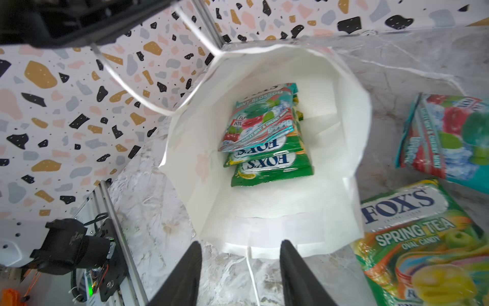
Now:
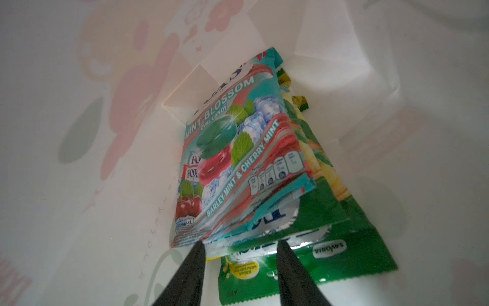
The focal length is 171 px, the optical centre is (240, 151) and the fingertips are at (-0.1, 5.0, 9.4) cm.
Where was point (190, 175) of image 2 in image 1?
[236, 124]
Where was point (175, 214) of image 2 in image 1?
[223, 139]
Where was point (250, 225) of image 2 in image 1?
[264, 143]
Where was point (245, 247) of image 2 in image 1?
[254, 158]
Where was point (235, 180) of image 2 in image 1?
[261, 128]
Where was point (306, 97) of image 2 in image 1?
[303, 114]
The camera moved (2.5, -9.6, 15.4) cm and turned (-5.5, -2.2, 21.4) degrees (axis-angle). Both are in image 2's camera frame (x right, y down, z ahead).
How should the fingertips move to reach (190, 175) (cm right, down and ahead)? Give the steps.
Match in image 1: (236, 124)
Lens distortion: small, but non-square pixels can throw off triangulation
Estimated depth ≈ 16.6 cm
Right of the camera ≈ -4.9 cm
Down from the camera ≈ 2.1 cm
From the fingertips = (right, down, depth) - fingertips = (-4.9, 2.1, 16.6) - (-0.1, 5.0, 9.4) = (-4.8, -2.9, 7.2) cm
Between the fingers? no
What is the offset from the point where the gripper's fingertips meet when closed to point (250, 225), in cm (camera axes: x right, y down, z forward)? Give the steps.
Match in image 1: (264, 143)
Lens distortion: small
Corrected for the turn = (264, 143) rotated by (5.5, 2.2, -21.4) degrees = (263, 117)
Disparity in y = 117 - 225 = -108 px
Pixels from centre = 117 - 151 = -34 px
Depth = (focal length · move down - pixels from centre · move ahead) / disparity = (171 · (-9.6) - (-34) · 15.4) / (-108) = (-1641.6 - (-523.6)) / (-108) = -1118 / (-108) = 10.4 cm
Right of the camera ≈ 0.6 cm
Down from the camera ≈ 4.2 cm
From the fingertips = (right, down, depth) - fingertips = (0.6, 4.2, 10.4) - (-0.1, 5.0, 9.4) = (0.7, -0.8, 1.0) cm
Between the fingers? maybe
